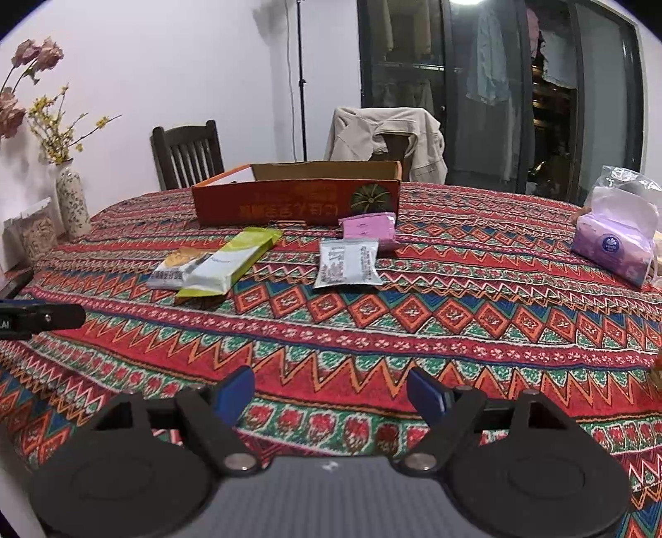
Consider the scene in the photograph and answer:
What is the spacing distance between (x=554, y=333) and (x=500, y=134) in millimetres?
2433

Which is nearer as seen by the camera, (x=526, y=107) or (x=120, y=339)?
(x=120, y=339)

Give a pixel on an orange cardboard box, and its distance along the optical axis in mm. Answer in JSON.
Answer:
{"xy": [298, 203], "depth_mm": 412}

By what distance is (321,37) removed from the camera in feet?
4.620

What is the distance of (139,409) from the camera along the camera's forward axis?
2.79 inches

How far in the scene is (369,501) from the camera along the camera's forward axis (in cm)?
4.5

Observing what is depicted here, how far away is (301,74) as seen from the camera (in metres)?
1.400

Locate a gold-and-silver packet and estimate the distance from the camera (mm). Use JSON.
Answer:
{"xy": [175, 267], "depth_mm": 294}

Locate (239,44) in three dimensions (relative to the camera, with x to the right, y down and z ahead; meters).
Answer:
(-0.497, -1.377, 1.180)

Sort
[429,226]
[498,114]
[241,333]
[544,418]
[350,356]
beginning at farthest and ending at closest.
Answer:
[498,114] → [429,226] → [241,333] → [350,356] → [544,418]

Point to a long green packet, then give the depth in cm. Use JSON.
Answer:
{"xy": [234, 260], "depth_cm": 29.6}

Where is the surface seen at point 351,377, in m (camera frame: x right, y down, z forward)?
(0.012, 0.048, 0.186)

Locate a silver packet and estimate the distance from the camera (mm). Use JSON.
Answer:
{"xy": [347, 262], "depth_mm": 289}

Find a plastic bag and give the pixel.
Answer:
(617,243)

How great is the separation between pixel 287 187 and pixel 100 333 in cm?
29.8

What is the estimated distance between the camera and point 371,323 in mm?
233

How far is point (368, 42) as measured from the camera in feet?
4.805

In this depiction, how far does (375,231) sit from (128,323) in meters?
0.282

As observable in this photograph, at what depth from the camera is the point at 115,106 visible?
627 mm

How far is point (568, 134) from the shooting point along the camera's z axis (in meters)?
2.324

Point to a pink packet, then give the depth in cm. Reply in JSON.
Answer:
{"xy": [370, 226], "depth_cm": 35.9}

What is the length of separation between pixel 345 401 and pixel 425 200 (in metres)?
0.482

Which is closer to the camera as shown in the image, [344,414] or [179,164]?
[344,414]
